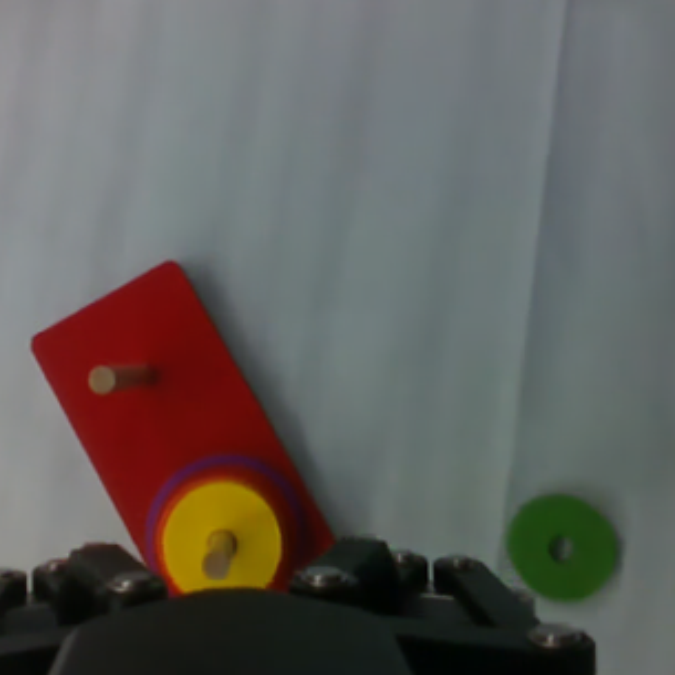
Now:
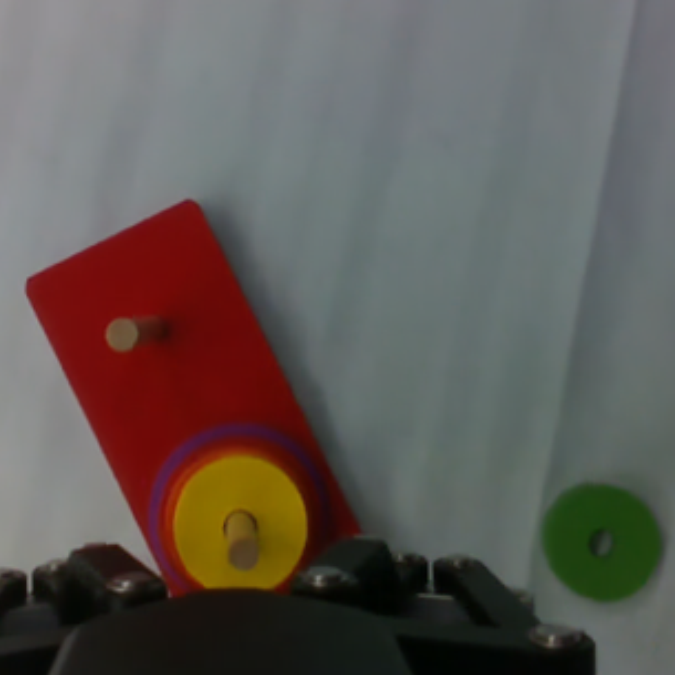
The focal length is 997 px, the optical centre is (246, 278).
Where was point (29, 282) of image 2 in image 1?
[34, 339]
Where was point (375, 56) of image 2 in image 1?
[329, 121]
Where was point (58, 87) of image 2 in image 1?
[53, 167]
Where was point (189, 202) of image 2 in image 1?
[170, 263]
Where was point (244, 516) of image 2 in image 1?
[225, 535]
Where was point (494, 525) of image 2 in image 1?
[462, 537]
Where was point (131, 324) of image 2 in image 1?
[109, 370]
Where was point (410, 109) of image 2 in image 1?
[363, 166]
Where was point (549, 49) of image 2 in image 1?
[485, 105]
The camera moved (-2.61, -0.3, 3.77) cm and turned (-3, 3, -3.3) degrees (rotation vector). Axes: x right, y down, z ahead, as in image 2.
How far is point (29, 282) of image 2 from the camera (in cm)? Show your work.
Match in image 1: (34, 339)
Lens distortion: small
Without the rotation = (34, 339) rotated by (3, -3, 3.3) degrees = (-23, 273)
Disparity in x = -23 - 29 = -52 px
Pixels from centre = -23 - 246 = -269 px
Depth = (focal length * move right - pixels from centre * move ahead) / disparity = (997 * (-2.61) - (-269) * 3.77) / (-52) = (-2602.17 - (-1014.13)) / (-52) = -1588.04 / (-52) = 30.5 cm
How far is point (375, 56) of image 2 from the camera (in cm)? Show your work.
Match in image 1: (329, 121)
Lens distortion: small
Without the rotation = (329, 121) rotated by (3, -3, 3.3) degrees = (288, 71)
Disparity in x = 288 - 375 = -87 px
Pixels from centre = 288 - 246 = 42 px
Depth = (focal length * move right - pixels from centre * move ahead) / disparity = (997 * (-2.61) - 42 * 3.77) / (-87) = (-2602.17 - 158.34) / (-87) = -2760.51 / (-87) = 31.7 cm
